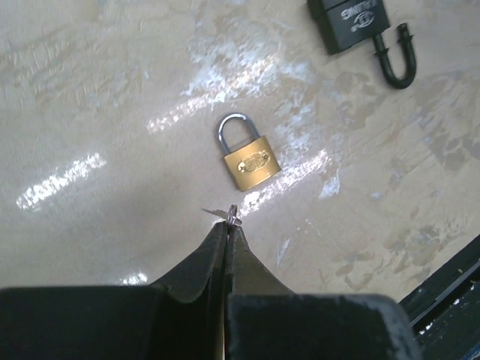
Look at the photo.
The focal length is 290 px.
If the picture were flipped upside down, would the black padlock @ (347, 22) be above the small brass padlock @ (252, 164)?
no
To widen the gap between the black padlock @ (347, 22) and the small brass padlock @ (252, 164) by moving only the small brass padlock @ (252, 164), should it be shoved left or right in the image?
left
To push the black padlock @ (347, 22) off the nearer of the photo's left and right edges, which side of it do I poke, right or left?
left
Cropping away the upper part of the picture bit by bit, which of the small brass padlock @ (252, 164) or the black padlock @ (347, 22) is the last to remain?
the small brass padlock
